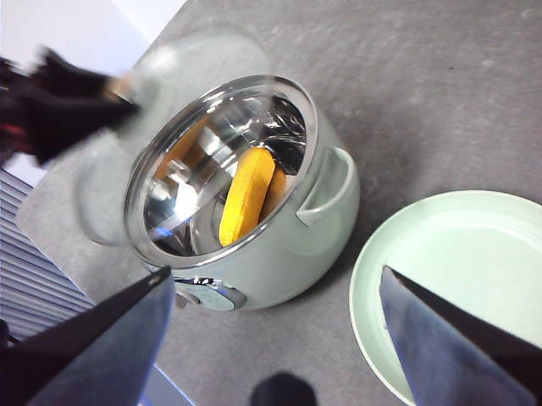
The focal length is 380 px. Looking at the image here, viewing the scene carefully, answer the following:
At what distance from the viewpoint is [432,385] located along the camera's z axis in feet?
0.323

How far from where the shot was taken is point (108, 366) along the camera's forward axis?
8.8 centimetres

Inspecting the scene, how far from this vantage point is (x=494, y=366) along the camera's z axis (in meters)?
0.075

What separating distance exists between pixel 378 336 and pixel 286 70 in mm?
472

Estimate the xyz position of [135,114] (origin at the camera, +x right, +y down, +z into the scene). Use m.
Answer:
(-0.131, -0.080, 0.351)

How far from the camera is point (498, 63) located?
454 mm

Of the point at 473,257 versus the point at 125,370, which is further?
the point at 473,257

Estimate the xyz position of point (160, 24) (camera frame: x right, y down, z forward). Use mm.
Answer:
(-348, -529, 1139)

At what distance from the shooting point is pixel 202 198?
1.599ft

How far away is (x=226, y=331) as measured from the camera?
452 millimetres

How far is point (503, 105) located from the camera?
42.3 cm

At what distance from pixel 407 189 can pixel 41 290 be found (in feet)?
4.679

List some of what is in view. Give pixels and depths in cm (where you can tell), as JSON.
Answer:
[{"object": "blurred lid", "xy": [118, 177]}, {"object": "yellow-orange corn", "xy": [244, 194], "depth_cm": 41.4}, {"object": "steamer", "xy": [326, 228], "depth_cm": 35.7}]

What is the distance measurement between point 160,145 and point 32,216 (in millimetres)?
557

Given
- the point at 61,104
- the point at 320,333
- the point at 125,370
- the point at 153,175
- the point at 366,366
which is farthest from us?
the point at 153,175

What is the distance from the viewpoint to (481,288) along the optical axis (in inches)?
13.27

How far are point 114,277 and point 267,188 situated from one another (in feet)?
1.048

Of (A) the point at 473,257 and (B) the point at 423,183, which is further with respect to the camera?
(B) the point at 423,183
